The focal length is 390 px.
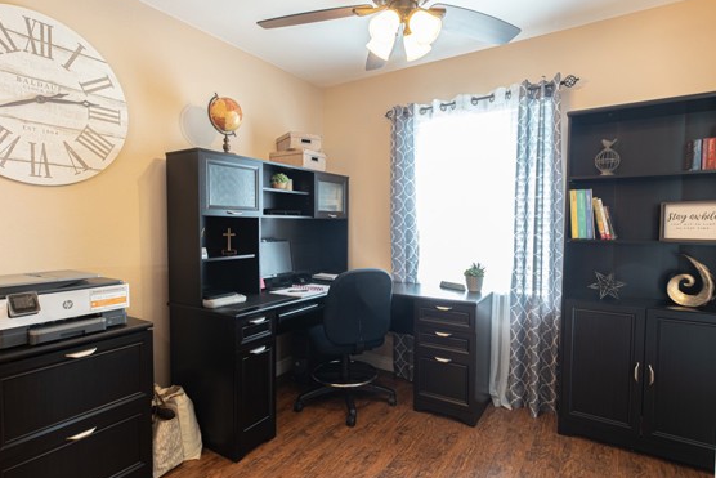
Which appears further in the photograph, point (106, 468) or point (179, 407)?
point (179, 407)

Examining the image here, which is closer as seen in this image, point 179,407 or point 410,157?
point 179,407

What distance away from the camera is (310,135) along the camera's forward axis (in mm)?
3143

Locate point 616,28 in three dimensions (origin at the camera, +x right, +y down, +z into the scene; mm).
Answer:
(1598, -1301, 2520)

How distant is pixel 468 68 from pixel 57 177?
274 cm

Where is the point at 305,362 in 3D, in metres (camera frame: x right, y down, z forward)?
(-0.43, 1.02, 3.22)

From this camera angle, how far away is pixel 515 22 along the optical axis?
2560mm

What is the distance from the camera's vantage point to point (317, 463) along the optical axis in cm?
214

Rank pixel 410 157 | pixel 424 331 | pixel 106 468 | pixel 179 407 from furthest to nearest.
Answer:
pixel 410 157, pixel 424 331, pixel 179 407, pixel 106 468

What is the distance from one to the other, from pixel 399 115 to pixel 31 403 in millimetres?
2869

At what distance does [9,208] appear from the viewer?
178cm

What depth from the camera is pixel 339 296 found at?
2.43 meters

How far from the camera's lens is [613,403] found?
2294 mm

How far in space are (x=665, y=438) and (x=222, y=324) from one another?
8.09 ft

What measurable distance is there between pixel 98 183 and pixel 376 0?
169 cm

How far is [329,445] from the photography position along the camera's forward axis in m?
2.32

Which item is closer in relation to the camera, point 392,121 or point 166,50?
point 166,50

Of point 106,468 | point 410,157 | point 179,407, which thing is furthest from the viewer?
point 410,157

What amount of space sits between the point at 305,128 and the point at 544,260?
7.39 ft

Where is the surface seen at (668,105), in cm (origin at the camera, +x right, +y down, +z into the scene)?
(172, -74, 225)

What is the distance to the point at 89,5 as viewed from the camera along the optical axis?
203 cm

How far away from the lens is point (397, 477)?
204 cm

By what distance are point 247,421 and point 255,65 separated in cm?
252
